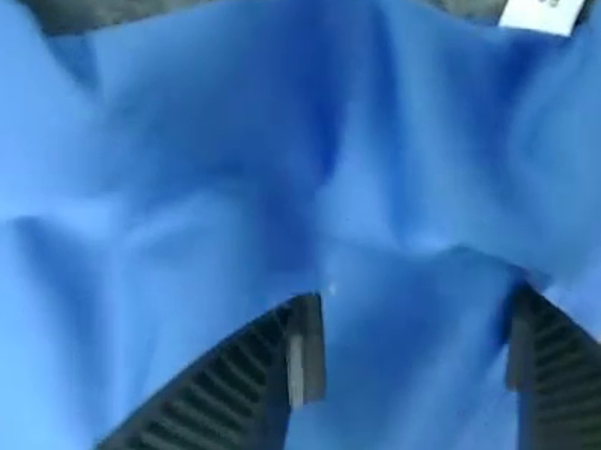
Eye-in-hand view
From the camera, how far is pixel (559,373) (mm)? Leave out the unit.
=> 104
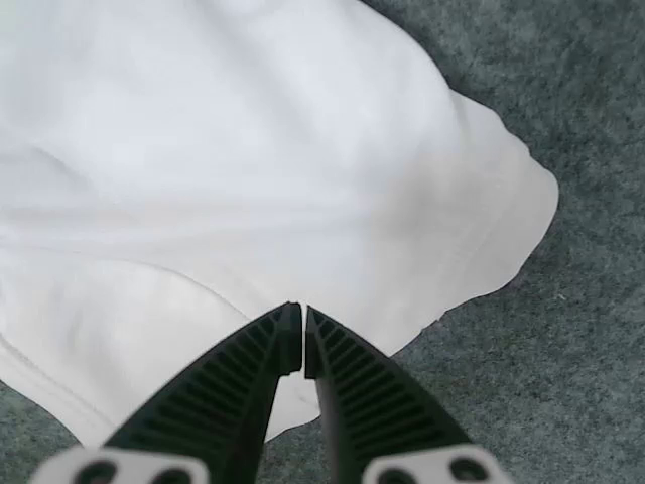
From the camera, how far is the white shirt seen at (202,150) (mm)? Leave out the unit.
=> 169
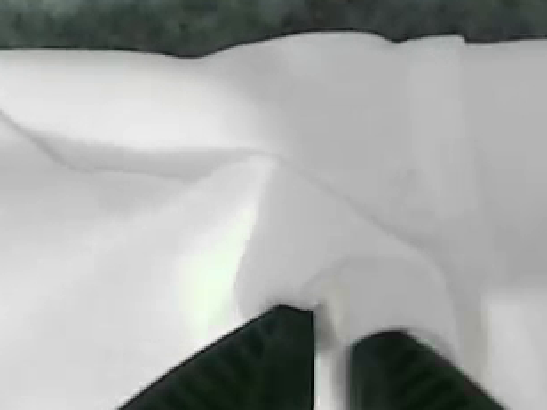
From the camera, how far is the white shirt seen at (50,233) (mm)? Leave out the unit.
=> 144
